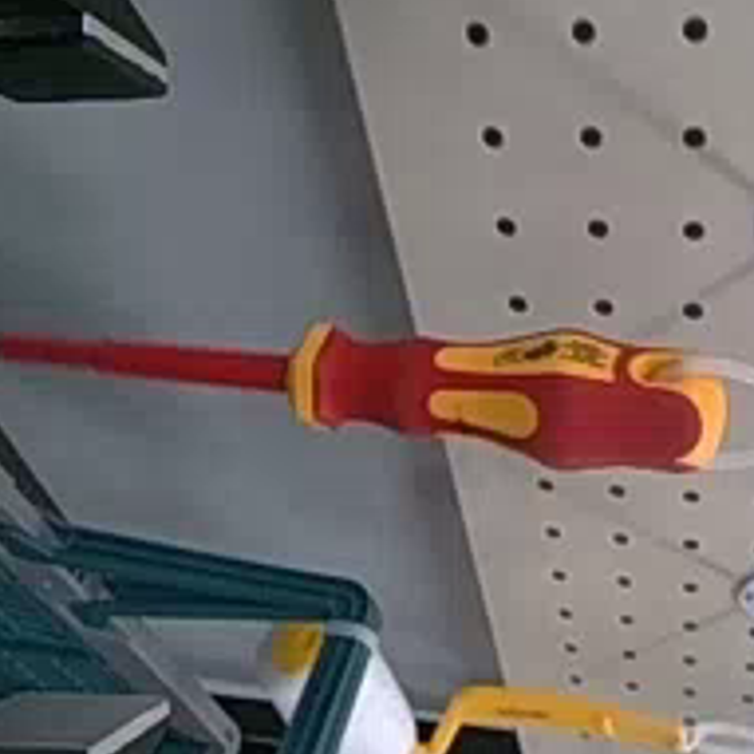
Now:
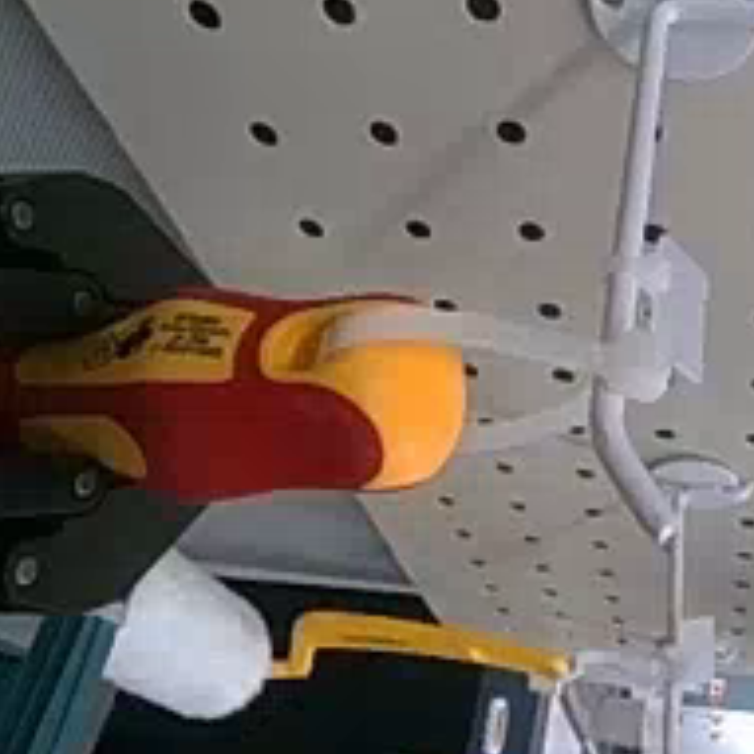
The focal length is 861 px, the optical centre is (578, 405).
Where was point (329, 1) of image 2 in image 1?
[593, 224]
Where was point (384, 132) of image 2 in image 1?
[604, 306]
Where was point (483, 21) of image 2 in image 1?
[692, 240]
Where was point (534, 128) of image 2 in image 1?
[711, 309]
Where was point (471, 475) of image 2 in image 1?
[594, 589]
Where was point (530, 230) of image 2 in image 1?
hidden
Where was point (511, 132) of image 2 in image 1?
[693, 311]
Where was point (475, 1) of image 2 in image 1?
[688, 227]
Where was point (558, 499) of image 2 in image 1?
[663, 612]
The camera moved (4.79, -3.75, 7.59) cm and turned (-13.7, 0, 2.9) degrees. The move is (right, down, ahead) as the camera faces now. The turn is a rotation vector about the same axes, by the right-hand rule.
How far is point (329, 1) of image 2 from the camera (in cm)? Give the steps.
Same point in image 1: (593, 224)
Lens distortion: small
With the camera's turn undone = (593, 224) rotated by (13.7, 0, -2.9) degrees = (579, -8)
Parallax in x = 579 - 329 = 250 px
Pixels from centre = 579 - 578 = 1 px
Depth = (focal length · move right - pixels from centre · move ahead) / parallax = (861 · 4.79 - 1 · 7.59) / 250 = (4124.19 - 7.59) / 250 = 4116.6 / 250 = 16.5 cm
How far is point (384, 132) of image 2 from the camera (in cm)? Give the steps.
Same point in image 1: (604, 306)
Lens distortion: small
With the camera's turn undone = (604, 306) rotated by (13.7, 0, -2.9) degrees = (595, 86)
Parallax in x = 595 - 384 = 211 px
Pixels from centre = 595 - 578 = 17 px
Depth = (focal length · move right - pixels from centre · move ahead) / parallax = (861 · 4.79 - 17 · 7.59) / 211 = (4124.19 - 129.03) / 211 = 3995.16 / 211 = 18.9 cm
